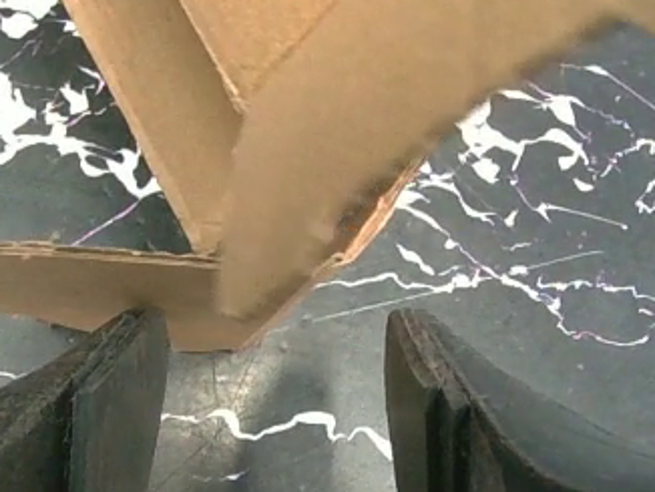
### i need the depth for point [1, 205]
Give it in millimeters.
Depth: 191 mm.

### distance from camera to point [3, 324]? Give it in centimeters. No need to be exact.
Estimated at 18 cm.

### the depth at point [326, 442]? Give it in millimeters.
Maybe 197 mm.

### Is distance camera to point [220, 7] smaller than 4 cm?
nope

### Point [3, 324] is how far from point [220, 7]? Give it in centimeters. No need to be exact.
12 cm

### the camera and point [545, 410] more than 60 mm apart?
yep

